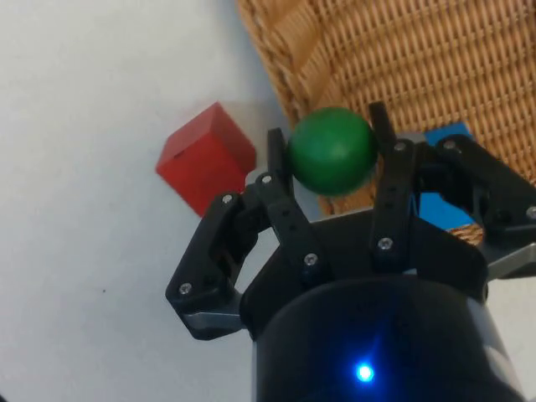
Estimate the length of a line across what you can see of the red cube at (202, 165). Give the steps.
True size ≈ 6.6 cm
Edges: (174, 188), (243, 134)
Apparent size = √((243 - 174)² + (188 - 134)²) = 88 px
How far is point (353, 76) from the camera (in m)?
0.341
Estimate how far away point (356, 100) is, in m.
0.352
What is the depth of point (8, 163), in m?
0.400
